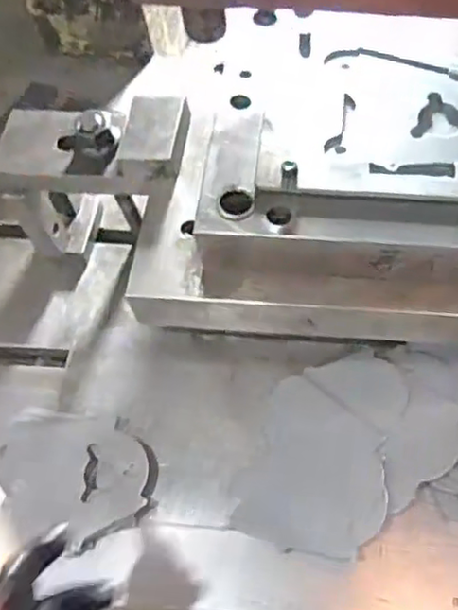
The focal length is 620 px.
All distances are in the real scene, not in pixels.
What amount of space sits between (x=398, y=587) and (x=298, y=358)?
237 millimetres

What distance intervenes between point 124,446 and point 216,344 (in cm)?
14.1

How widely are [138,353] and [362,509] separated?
0.283 meters

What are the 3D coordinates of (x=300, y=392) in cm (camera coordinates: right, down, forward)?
(7.1, 8.7, 59.7)

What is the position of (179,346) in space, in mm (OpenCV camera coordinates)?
(-50, 45, 656)

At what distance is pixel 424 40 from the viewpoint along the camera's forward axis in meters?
0.563

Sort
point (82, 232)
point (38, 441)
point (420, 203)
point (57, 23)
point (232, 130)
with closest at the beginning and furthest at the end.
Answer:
point (420, 203) → point (232, 130) → point (38, 441) → point (82, 232) → point (57, 23)

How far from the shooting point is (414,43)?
0.561m

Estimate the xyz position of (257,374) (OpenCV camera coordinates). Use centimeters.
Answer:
(3.0, 7.1, 62.3)

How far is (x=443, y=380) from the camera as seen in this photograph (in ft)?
1.834

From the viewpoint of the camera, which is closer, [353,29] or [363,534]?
[363,534]

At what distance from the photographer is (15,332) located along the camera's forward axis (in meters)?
0.696

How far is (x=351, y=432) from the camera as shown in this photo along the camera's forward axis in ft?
1.820

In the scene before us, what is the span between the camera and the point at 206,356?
0.647 m

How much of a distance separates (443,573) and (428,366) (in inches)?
7.47

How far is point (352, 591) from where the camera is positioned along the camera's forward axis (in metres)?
0.503

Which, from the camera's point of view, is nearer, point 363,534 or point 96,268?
point 363,534

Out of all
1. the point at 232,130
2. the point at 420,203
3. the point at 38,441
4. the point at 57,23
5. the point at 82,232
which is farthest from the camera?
the point at 57,23

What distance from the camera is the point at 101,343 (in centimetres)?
67.6

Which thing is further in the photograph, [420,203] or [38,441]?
[38,441]

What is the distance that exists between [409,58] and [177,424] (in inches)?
15.71

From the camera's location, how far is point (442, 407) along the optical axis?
1.787 ft

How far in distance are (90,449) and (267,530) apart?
0.186 m
